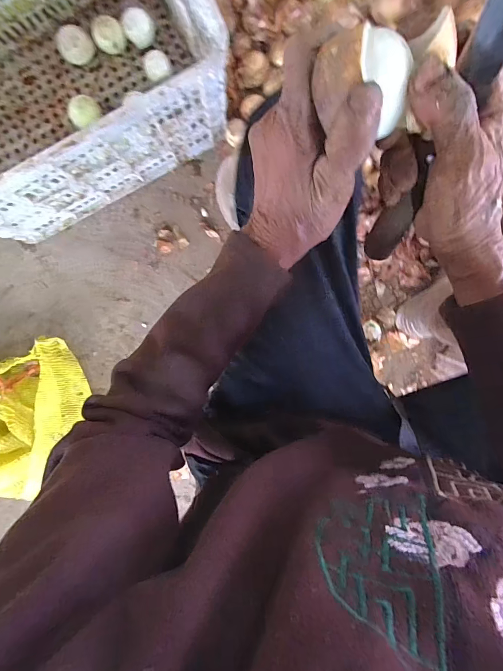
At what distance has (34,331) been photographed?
81.4cm

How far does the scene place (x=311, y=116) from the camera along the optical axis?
0.198m

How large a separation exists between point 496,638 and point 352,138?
0.223 m

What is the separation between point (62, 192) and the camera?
61.9 centimetres

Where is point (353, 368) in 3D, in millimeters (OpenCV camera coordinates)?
(109, 35, 387)

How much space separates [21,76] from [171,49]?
0.295 metres

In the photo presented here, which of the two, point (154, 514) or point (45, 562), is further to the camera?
point (154, 514)

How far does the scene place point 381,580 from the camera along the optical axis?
0.511 ft

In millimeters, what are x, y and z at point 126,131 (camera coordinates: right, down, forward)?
(-184, -300, 530)

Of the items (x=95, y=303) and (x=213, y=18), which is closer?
(x=213, y=18)

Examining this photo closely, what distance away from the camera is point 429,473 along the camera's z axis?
25.3 cm

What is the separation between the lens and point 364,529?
0.605ft

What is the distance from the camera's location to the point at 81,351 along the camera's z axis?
2.679 ft

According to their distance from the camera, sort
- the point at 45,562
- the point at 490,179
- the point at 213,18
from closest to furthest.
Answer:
1. the point at 45,562
2. the point at 490,179
3. the point at 213,18

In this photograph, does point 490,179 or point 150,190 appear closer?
point 490,179

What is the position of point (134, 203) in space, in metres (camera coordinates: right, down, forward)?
(-0.245, -0.277, 0.757)

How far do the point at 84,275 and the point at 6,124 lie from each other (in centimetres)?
31.7

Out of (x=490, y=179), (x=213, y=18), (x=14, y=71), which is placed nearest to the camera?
(x=490, y=179)

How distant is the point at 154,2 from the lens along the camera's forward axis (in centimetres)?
68.7

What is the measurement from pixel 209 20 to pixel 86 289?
537 mm

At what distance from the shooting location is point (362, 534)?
0.594 ft

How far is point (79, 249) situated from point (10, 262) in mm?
153

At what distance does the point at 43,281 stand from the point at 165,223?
288 millimetres
